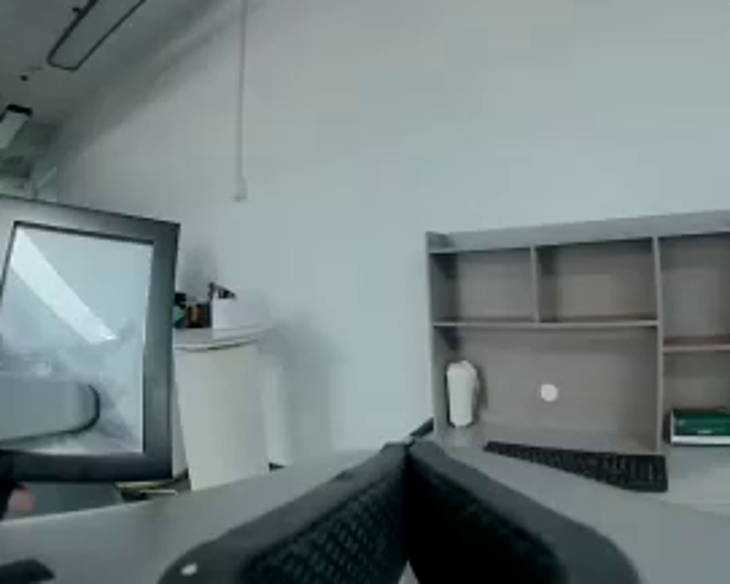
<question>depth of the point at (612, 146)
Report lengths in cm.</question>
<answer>96.7 cm</answer>
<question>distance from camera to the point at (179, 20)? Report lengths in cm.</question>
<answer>221.5 cm</answer>
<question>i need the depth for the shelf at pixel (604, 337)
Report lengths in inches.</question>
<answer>40.5 in</answer>
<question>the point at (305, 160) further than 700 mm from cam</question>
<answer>yep</answer>
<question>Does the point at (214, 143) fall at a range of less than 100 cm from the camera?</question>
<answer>nope</answer>
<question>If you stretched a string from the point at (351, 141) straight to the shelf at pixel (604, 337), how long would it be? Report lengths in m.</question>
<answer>1.104 m</answer>
